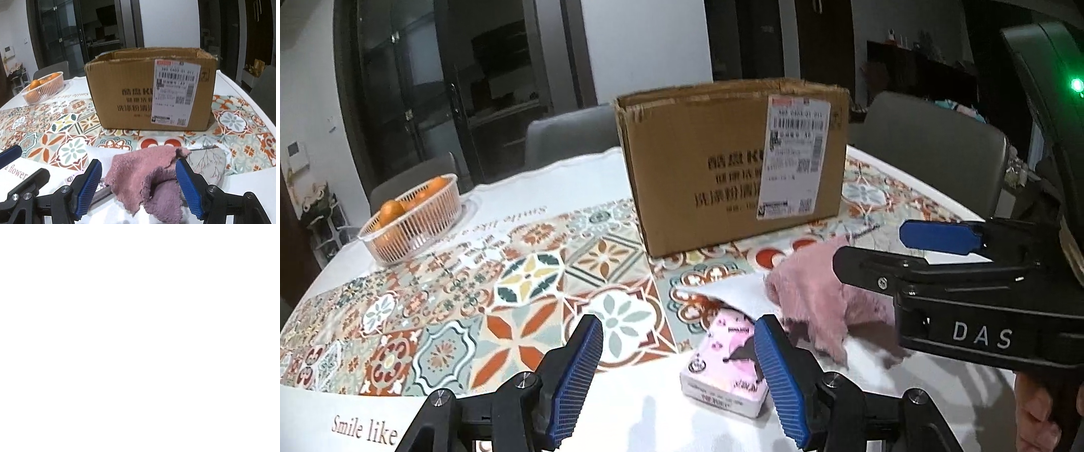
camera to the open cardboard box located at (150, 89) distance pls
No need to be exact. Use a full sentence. The open cardboard box located at (150, 89) is at a depth of 24 cm.
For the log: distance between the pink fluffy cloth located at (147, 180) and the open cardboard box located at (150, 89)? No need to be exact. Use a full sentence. A string stretched from the pink fluffy cloth located at (147, 180) to the open cardboard box located at (150, 89) would measure 15 cm.
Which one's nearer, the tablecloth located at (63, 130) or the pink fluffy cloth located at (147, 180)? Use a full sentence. In this photo, of the tablecloth located at (63, 130) and the pink fluffy cloth located at (147, 180), the one closer to the camera is the pink fluffy cloth.
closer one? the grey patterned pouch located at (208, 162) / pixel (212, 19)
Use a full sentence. Out of the grey patterned pouch located at (208, 162) and pixel (212, 19), closest to the camera is the grey patterned pouch located at (208, 162).
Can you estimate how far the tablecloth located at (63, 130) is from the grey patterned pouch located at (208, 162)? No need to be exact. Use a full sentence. The grey patterned pouch located at (208, 162) and the tablecloth located at (63, 130) are 34 cm apart.
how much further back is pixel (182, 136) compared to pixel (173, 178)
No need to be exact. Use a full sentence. The distance from the camera to pixel (182, 136) exceeds that to pixel (173, 178) by 11 cm.
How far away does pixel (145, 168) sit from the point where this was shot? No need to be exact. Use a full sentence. In this image, the depth of pixel (145, 168) is roughly 18 cm.
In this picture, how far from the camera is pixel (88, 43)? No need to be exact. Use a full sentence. The scene depth at pixel (88, 43) is 343 cm.
